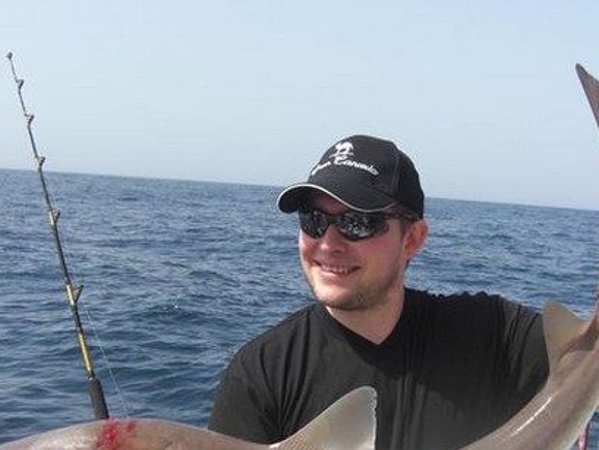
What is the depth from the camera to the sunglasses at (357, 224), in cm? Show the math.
Edges: (298, 215), (417, 220)
Real size parallel to the image plane ≈ 16.7 cm
Size in the image = √((417 - 298)² + (220 - 215)²) = 119 px
Focal length ≈ 1010 px
Distance = focal length × real size / size in the image = 1010 × 16.7 / 119 = 141.7 cm
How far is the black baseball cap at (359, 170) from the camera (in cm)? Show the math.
Edges: (277, 197), (424, 202)
Real size parallel to the image plane ≈ 20.9 cm
Size in the image = √((424 - 277)² + (202 - 197)²) = 147 px
Distance = focal length × real size / size in the image = 1010 × 20.9 / 147 = 143.6 cm
